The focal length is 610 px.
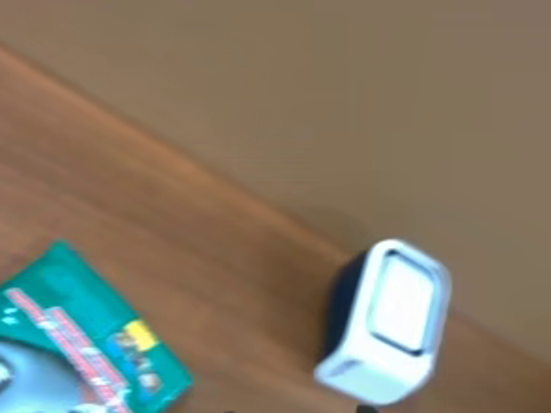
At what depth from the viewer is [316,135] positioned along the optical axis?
524 mm

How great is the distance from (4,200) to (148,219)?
11.0 centimetres

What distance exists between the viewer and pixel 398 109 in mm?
486

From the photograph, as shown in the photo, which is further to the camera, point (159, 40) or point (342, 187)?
point (342, 187)

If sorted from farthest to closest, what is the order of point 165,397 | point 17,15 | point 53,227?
1. point 17,15
2. point 53,227
3. point 165,397

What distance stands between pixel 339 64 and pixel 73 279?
250 mm

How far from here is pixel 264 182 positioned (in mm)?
580

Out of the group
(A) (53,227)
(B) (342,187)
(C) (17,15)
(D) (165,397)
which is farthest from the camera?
(B) (342,187)

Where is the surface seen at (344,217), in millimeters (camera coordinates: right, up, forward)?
(69, -11, 592)

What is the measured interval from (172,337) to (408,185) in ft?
0.801

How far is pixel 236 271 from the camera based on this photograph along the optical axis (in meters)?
0.532

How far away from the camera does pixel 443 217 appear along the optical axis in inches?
22.19

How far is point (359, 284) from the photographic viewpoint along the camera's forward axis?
514 millimetres

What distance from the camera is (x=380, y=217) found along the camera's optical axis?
581 mm

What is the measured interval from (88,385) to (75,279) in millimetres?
77

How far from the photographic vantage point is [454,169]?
519 millimetres

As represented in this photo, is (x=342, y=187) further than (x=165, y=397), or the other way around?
(x=342, y=187)

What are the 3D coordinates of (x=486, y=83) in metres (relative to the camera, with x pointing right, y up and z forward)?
(0.160, 0.093, 0.452)

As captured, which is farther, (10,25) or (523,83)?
(10,25)

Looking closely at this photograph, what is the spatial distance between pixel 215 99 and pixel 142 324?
7.79 inches

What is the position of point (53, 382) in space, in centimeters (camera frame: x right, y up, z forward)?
(-13.6, -10.8, 37.8)

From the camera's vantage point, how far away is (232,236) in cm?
55.1

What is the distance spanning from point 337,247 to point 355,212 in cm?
5.2
